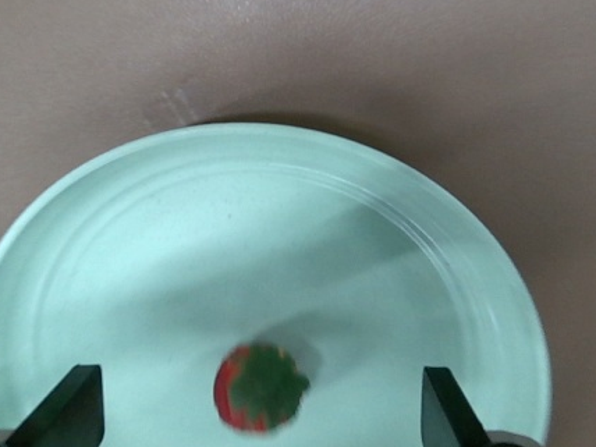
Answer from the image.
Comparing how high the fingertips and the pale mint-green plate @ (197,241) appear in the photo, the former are lower.
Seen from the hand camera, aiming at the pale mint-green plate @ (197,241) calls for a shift up.
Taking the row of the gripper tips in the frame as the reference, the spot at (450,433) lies below it.
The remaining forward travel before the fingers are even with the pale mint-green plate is 0.029 m.
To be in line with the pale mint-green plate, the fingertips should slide 0.025 m left.
